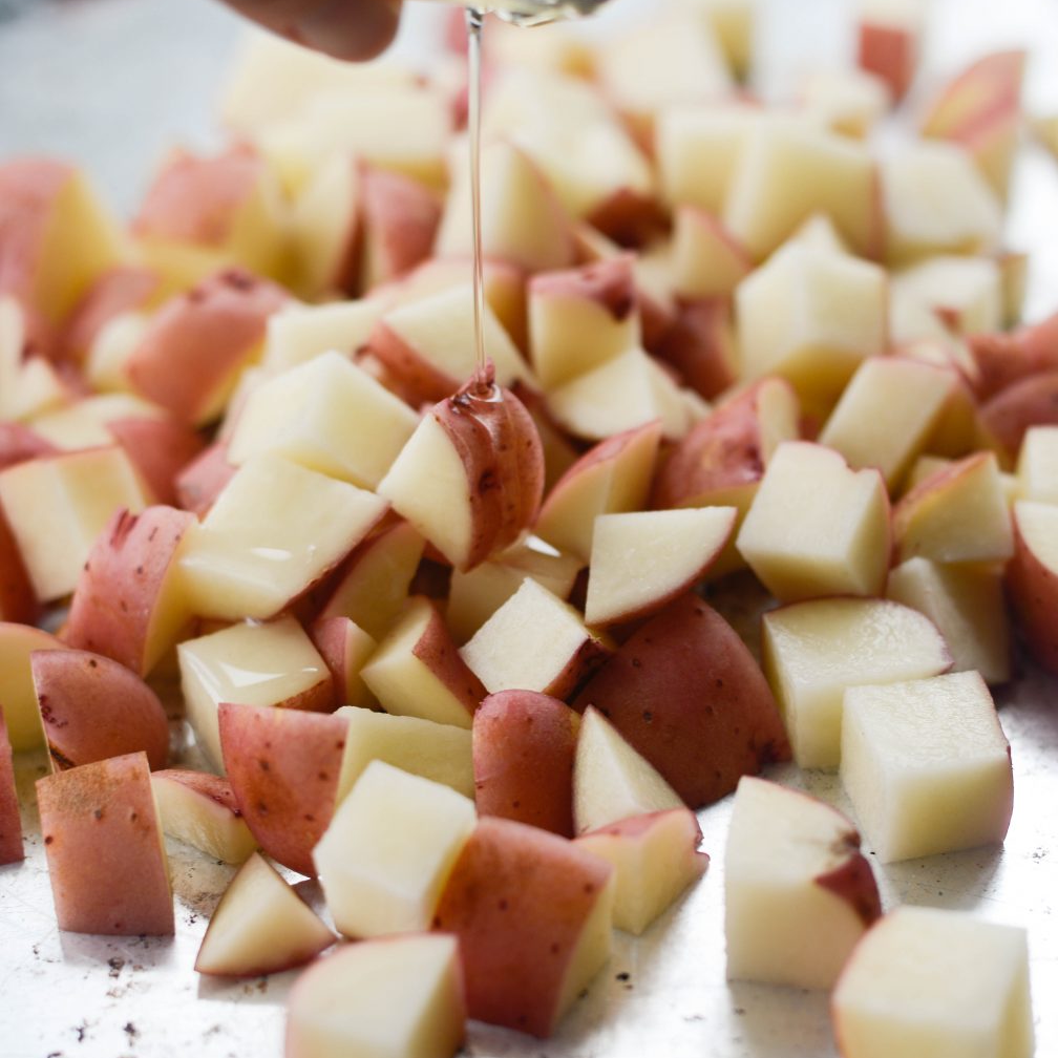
Between the potato cube near (937, 1021) and the point at (742, 736), the nearer to the camera turns out to be the potato cube near (937, 1021).
Between the point at (385, 959) and the point at (799, 648), the nearer to the camera turns out to be the point at (385, 959).
By my estimate, the diced red potato near (526, 925) is 301 millimeters from the camera.
From the viewpoint of this photo, the point at (761, 1004) is 307 millimeters away.
The actual distance between the potato cube near (937, 1021) and the point at (799, 648) is close to 71 millimeters.
